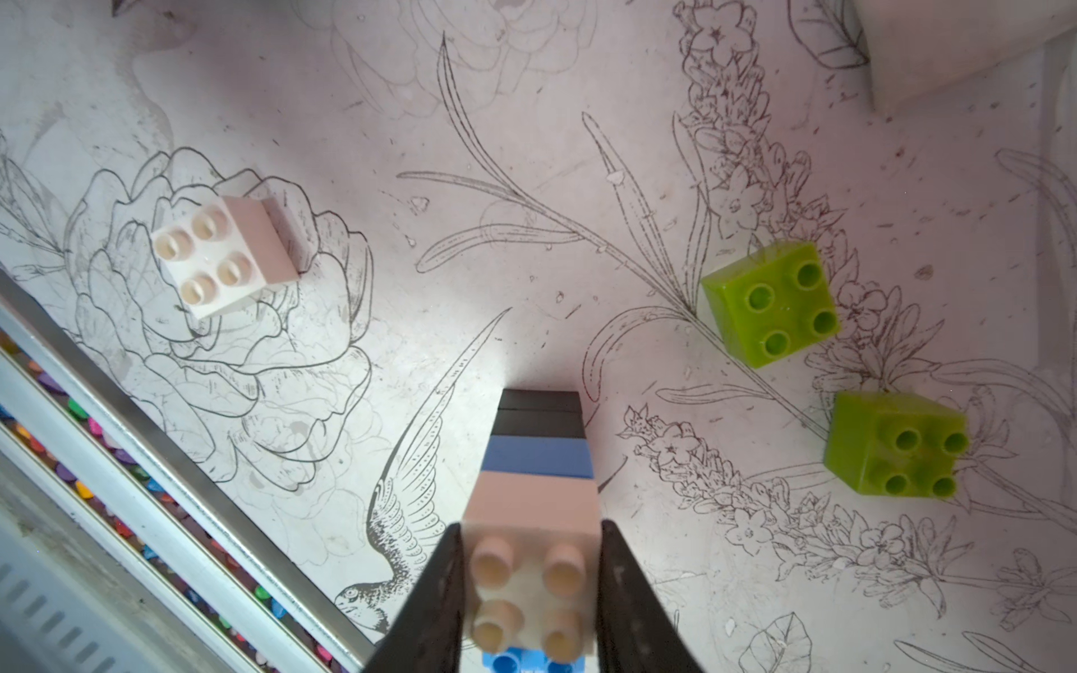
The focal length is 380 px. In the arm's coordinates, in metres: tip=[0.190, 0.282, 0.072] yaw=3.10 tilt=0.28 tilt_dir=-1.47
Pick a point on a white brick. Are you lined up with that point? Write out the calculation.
White brick: at (533, 589)
Going straight down, the gripper lands at: (531, 545)
Offset right in the image: about 0.001 m
Offset up in the image: about -0.001 m
Image right, in the arm's axes = (cos(yaw), sin(yaw)) = (cos(3.10), sin(3.10)) = (-0.999, 0.042)
Image up, in the arm's axes = (-sin(yaw), cos(yaw)) = (-0.042, -0.999)
Move = offset right * image right + offset up * image up = 0.001 * (-0.999, 0.042) + (-0.001) * (-0.042, -0.999) = (-0.001, 0.001) m
Goal = tip + move = (0.190, 0.282) + (-0.001, 0.001) = (0.189, 0.283) m
Length of the move = sqrt((-0.001)^2 + 0.001^2) = 0.001 m
Lined up (within 0.02 m)? 0.001 < 0.02, so yes
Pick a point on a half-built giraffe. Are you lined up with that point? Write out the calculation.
Half-built giraffe: at (535, 458)
Going straight down, the gripper lands at: (531, 545)
Offset right in the image: about 0.001 m
Offset up in the image: about 0.012 m
Image right, in the arm's axes = (cos(yaw), sin(yaw)) = (cos(3.10), sin(3.10)) = (-0.999, 0.042)
Image up, in the arm's axes = (-sin(yaw), cos(yaw)) = (-0.042, -0.999)
Move = offset right * image right + offset up * image up = 0.001 * (-0.999, 0.042) + 0.012 * (-0.042, -0.999) = (-0.002, -0.012) m
Goal = tip + move = (0.190, 0.282) + (-0.002, -0.012) = (0.188, 0.270) m
Length of the move = sqrt((-0.002)^2 + (-0.012)^2) = 0.012 m
Lined up (within 0.02 m)? 0.012 < 0.02, so yes
